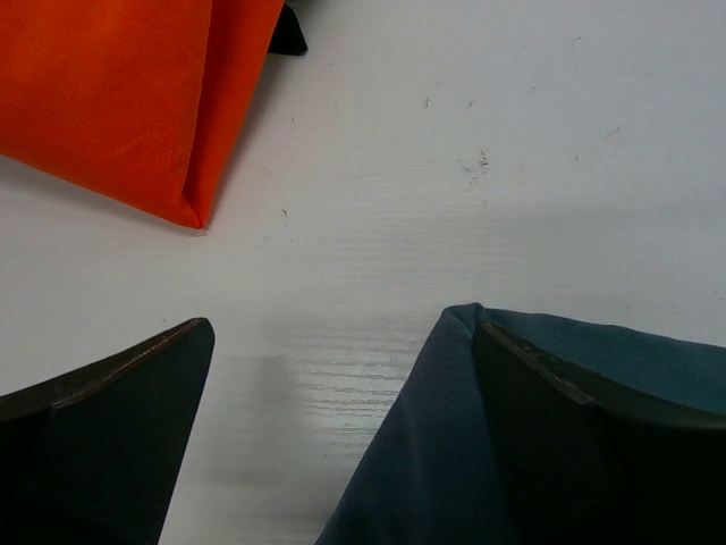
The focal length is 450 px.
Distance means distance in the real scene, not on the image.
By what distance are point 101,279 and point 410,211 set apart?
0.150 m

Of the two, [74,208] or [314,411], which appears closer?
[314,411]

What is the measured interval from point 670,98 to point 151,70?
22.8 cm

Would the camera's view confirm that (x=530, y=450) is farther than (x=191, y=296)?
No

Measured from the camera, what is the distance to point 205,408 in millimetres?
182

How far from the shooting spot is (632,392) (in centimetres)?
8.6

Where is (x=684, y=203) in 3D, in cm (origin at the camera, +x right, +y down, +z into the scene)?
(13.7, -3.2, 18.4)

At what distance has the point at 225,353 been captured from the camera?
18.9 cm

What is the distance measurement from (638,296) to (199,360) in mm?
166

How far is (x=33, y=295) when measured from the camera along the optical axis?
0.213 m

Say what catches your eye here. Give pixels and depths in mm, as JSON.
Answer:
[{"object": "blue cloth", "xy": [431, 454], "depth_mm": 145}]

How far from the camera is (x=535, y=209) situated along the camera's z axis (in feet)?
0.631

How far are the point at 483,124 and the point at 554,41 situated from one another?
0.062m

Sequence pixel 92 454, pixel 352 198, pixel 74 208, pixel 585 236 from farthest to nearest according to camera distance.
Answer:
1. pixel 74 208
2. pixel 352 198
3. pixel 585 236
4. pixel 92 454

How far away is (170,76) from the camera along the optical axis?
177 millimetres

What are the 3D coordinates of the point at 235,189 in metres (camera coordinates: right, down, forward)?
(-0.061, -0.044, 0.218)

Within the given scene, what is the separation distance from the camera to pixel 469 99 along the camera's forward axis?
0.217m

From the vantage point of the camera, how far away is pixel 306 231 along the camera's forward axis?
8.04 inches
